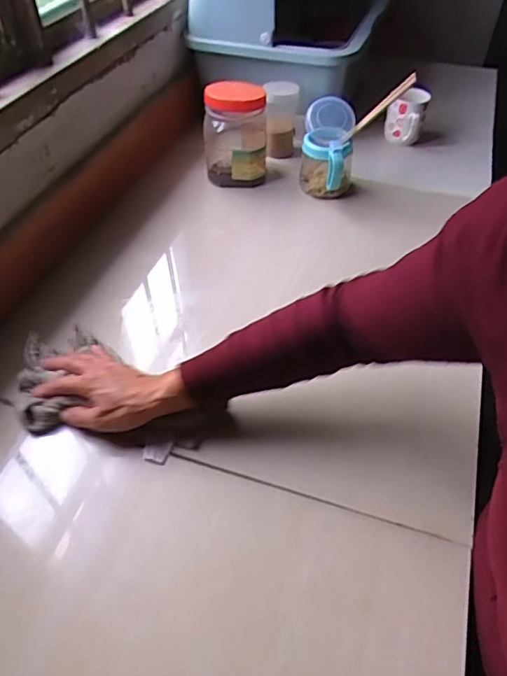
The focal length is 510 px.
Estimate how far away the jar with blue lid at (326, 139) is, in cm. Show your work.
Endpoints: (331, 96), (323, 199)
Physical size ≈ 16.5 cm
Size in the image = √((331 - 323)² + (199 - 96)²) = 103 px
Depth = focal length × physical size / size in the image = 510 × 16.5 / 103 = 81.7 cm
